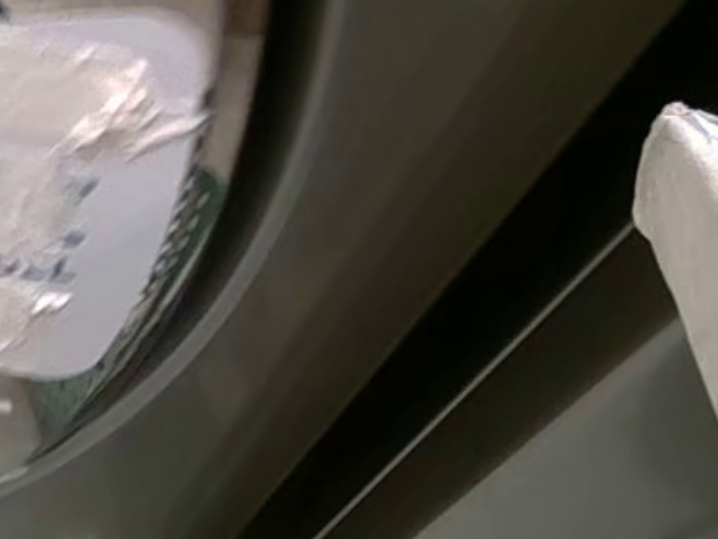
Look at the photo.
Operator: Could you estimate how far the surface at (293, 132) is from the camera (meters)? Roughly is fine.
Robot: 0.22
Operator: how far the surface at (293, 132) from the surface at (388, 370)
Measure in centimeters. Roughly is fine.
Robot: 12
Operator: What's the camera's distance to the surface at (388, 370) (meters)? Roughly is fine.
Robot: 0.32
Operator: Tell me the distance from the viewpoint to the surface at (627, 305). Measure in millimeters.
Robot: 241
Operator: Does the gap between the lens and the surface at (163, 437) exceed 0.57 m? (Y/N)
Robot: N.
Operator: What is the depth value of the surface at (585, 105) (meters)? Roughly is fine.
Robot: 0.24
